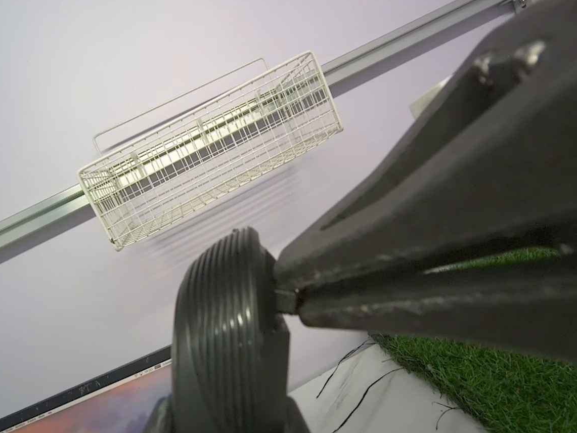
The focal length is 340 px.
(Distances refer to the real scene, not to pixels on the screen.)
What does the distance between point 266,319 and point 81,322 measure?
0.502 m

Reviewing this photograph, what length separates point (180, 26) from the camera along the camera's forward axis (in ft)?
1.521

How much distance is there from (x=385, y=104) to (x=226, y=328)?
56.3cm

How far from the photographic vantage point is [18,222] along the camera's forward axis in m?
0.401

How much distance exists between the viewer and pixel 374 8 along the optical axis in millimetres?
553

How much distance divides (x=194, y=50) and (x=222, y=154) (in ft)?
0.464

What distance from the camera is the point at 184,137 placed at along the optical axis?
0.461 meters

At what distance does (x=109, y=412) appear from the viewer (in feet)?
1.071

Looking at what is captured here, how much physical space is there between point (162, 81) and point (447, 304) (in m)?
0.483

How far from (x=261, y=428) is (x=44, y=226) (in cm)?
47.6

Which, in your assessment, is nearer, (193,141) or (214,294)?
(214,294)

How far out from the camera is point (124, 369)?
1.091 feet

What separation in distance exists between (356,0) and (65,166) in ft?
1.588

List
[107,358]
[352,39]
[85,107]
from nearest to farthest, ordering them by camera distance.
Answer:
[85,107] < [107,358] < [352,39]

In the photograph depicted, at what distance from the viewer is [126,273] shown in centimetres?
47.2

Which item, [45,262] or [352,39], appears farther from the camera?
[352,39]

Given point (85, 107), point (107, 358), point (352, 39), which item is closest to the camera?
point (85, 107)

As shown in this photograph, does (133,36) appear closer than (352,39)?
Yes

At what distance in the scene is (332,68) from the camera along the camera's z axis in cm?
52.0

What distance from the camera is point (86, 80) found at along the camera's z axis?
42.9 cm

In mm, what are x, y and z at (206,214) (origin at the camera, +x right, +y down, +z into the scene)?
(-127, -2, 503)

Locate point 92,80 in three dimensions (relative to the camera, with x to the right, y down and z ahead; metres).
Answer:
(-0.270, -0.175, 0.432)

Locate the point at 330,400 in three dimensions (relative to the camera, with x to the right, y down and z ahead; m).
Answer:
(0.054, 0.239, 0.483)
